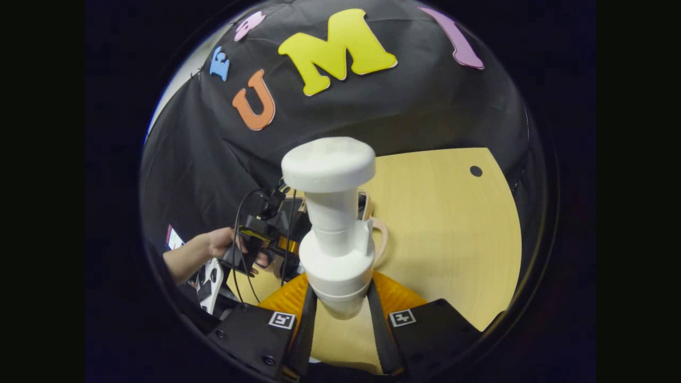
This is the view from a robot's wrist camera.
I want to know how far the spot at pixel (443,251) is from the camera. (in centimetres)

38.0 cm

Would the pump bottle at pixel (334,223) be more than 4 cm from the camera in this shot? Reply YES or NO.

YES

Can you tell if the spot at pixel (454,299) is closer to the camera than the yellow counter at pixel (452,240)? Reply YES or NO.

YES

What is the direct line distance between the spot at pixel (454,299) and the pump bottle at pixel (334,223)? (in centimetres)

42.8 cm

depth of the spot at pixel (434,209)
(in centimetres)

46.1 cm

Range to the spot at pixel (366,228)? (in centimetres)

8.5 cm

